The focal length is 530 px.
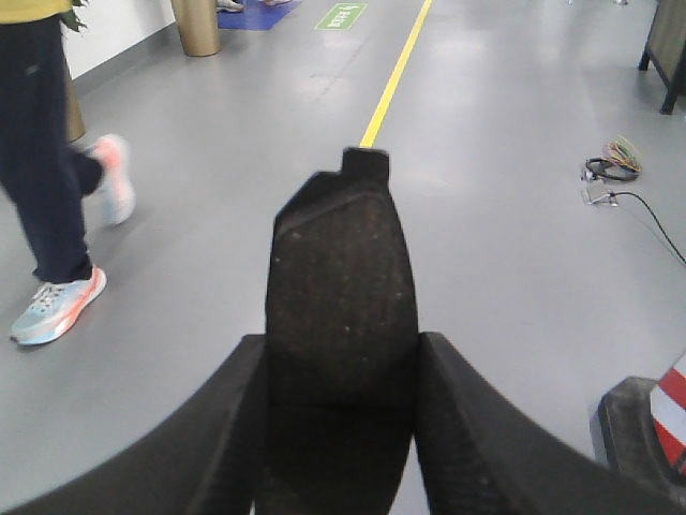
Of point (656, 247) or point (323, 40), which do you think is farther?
point (323, 40)

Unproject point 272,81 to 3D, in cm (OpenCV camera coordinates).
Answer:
(-40.4, -93.1, 309.9)

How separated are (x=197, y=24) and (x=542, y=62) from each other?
7.055 feet

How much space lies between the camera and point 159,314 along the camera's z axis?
1.566 meters

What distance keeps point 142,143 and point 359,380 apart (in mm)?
2595

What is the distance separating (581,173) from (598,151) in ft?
0.722

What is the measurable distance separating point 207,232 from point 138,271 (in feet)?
0.912

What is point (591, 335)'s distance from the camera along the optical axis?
1475 millimetres

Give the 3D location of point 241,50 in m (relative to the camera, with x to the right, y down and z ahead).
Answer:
(-0.672, -1.271, 3.567)

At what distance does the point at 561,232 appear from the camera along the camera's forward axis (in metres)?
1.852

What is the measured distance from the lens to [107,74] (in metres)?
3.141

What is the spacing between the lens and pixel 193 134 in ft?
8.348

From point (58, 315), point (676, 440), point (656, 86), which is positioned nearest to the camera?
point (676, 440)

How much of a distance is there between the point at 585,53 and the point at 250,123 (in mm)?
2162

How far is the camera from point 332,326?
12.0cm

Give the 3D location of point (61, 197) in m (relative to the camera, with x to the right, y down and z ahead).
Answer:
(-0.744, -0.112, 1.416)

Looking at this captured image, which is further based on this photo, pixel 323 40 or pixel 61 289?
pixel 323 40

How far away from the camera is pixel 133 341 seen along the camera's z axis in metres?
1.484

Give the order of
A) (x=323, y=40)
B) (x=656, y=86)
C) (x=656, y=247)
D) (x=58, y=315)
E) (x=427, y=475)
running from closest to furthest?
(x=427, y=475)
(x=58, y=315)
(x=656, y=247)
(x=656, y=86)
(x=323, y=40)

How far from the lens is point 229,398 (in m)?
0.095

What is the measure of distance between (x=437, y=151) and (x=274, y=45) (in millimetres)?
1842

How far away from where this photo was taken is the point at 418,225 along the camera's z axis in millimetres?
1899

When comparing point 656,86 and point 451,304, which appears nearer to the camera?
point 451,304
